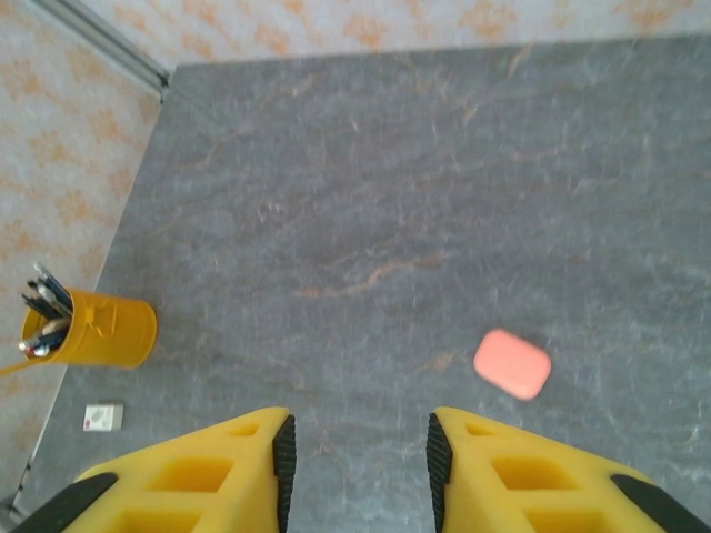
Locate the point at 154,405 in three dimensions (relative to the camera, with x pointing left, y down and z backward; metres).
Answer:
(0.260, 0.182, -0.547)

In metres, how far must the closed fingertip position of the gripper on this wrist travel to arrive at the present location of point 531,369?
0.30

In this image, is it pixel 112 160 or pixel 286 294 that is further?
pixel 112 160

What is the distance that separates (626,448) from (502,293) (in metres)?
0.15

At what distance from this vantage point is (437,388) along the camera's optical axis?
1.334 feet

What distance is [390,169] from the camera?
487mm

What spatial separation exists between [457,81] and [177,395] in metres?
0.50

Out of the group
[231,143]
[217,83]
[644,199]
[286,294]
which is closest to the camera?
[644,199]

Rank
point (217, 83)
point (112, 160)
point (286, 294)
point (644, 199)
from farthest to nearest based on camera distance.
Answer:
point (112, 160) → point (217, 83) → point (286, 294) → point (644, 199)

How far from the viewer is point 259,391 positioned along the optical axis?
487 millimetres

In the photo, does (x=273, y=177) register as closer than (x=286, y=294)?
No

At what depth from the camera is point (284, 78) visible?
595 millimetres

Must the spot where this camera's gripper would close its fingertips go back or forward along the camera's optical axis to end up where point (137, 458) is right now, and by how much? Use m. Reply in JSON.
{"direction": "back", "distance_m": 0.026}

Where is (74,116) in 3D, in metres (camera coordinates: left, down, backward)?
(0.438, -0.226, -0.660)

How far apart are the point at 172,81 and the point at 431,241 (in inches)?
21.03

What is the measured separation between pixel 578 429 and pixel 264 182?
43.9 cm

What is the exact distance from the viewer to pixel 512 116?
441mm

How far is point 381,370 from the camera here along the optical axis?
1.423 ft

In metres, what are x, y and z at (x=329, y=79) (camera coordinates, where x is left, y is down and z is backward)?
(0.040, -0.237, -0.560)

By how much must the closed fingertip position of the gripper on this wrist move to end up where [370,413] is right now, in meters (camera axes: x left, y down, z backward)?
(-0.010, 0.113, -0.334)

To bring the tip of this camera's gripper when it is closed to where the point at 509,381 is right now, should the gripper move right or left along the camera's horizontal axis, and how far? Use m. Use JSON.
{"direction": "right", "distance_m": 0.125}

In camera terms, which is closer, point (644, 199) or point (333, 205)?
point (644, 199)

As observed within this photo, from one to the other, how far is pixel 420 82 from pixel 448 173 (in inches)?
4.90

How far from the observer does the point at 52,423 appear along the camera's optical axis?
2.037 feet

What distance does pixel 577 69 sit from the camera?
16.73 inches

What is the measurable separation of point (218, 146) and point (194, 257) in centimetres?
16.4

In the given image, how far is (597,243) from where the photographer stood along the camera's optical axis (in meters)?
0.38
